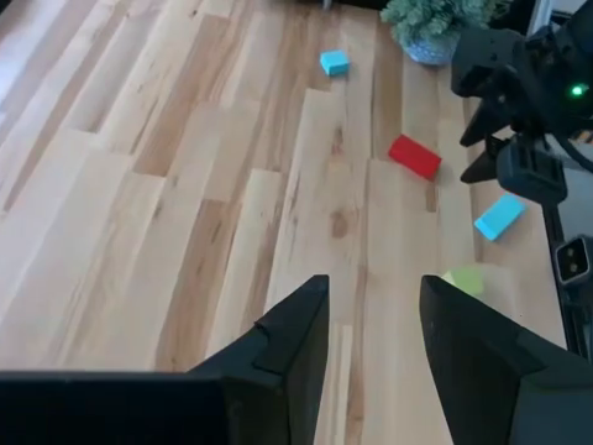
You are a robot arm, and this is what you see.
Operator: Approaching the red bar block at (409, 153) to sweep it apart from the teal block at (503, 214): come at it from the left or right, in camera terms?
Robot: Right
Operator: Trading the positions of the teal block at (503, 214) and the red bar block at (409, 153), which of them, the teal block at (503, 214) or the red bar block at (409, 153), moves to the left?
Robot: The teal block
